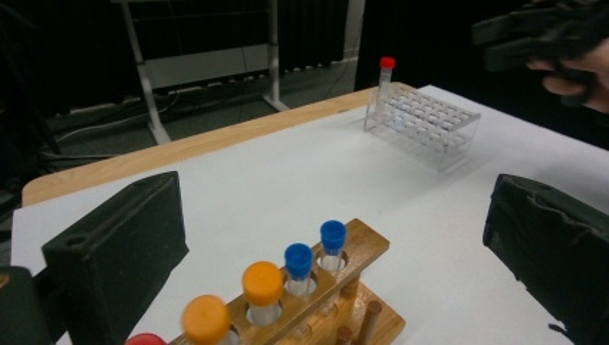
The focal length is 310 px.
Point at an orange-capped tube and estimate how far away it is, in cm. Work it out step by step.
Location: (263, 278)
Endpoints: (244, 293), (282, 293)
Span in the image = 282 - 244 = 38 px
Physical span ≈ 1.9 cm
Depth = focal length * physical span / span in the image = 310 * 1.9 / 38 = 15.5 cm
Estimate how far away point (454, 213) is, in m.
0.390
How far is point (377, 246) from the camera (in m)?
0.233
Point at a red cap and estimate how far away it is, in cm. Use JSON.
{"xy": [388, 61], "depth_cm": 48.1}
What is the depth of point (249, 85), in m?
2.351
